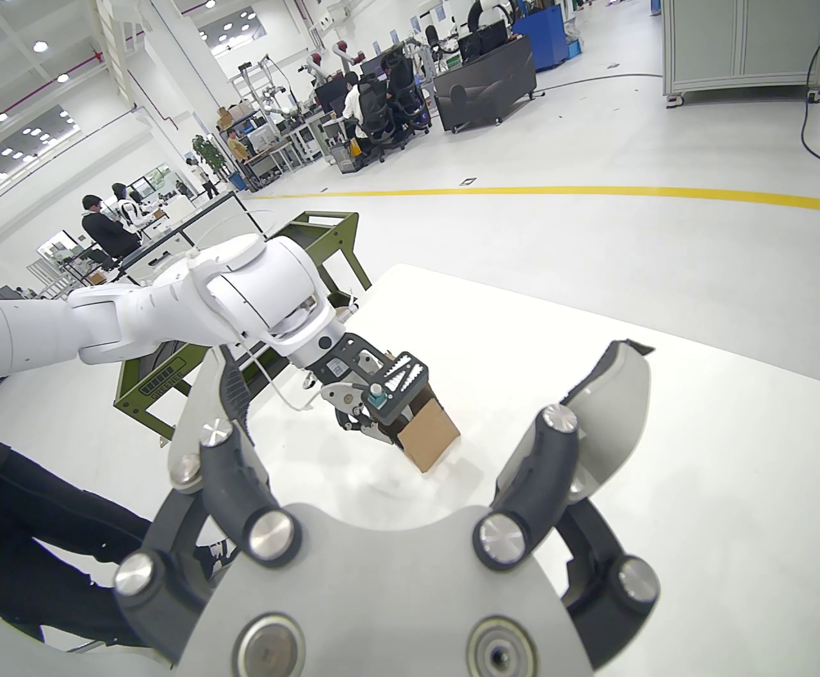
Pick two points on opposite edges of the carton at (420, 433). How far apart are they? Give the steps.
True size: about 7.8 cm
Edges: (404, 452), (443, 409)
Size in the image = sqrt((443 - 404)^2 + (452 - 409)^2) = 58 px
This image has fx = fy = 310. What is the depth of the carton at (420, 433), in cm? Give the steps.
Distance = focal length * true size / size in the image = 310 * 7.8 / 58 = 41.7 cm
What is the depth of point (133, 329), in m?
0.382
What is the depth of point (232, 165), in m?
5.856
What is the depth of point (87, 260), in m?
4.548
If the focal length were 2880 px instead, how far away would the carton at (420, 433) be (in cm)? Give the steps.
Distance = focal length * true size / size in the image = 2880 * 7.8 / 58 = 387.3 cm
